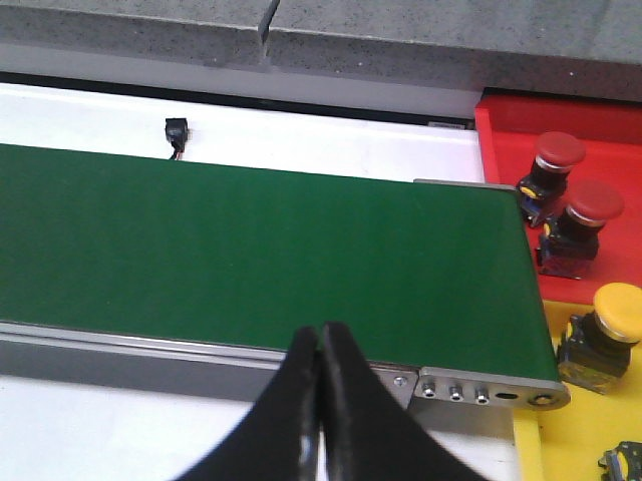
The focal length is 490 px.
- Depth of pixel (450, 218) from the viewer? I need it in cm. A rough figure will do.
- about 34 centimeters
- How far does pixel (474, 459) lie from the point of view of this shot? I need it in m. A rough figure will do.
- about 0.30 meters
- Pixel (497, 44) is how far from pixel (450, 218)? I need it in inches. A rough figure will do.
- about 9 inches
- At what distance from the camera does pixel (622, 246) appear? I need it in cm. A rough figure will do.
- about 42 centimeters
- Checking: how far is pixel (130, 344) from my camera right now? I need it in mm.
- about 281 millimeters
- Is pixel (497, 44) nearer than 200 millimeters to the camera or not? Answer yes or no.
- no
